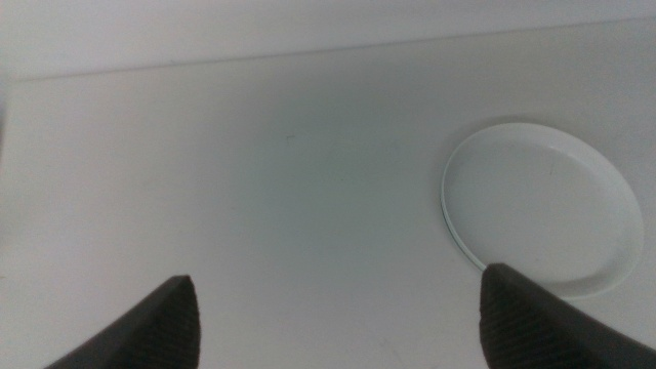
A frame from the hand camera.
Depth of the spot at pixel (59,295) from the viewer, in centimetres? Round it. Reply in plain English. The spot at pixel (59,295) has a depth from the camera of 41 centimetres.
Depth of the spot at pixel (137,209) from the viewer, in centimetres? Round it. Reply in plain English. The spot at pixel (137,209) has a depth from the camera of 45 centimetres.
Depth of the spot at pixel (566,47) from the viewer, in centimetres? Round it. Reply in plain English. The spot at pixel (566,47) has a depth from the camera of 61 centimetres.
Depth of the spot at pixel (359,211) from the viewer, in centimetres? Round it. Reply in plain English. The spot at pixel (359,211) has a depth from the camera of 47 centimetres.
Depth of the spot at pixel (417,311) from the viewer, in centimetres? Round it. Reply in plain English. The spot at pixel (417,311) has a depth from the camera of 42 centimetres.
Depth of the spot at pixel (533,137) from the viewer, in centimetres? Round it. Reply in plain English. The spot at pixel (533,137) has a depth from the camera of 53 centimetres.
